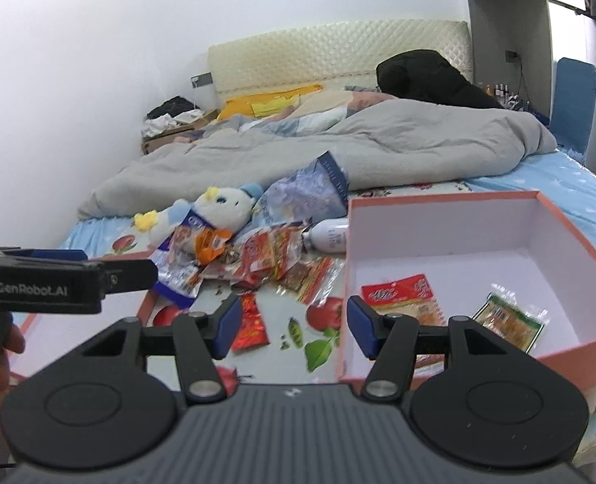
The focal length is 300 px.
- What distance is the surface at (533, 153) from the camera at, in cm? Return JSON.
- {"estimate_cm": 72.3}
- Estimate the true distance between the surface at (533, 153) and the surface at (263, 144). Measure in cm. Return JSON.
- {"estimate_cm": 91.0}
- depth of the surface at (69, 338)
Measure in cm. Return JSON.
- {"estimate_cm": 42.1}
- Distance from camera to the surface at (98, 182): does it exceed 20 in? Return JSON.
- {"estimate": true}
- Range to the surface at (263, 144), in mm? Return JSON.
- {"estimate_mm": 942}
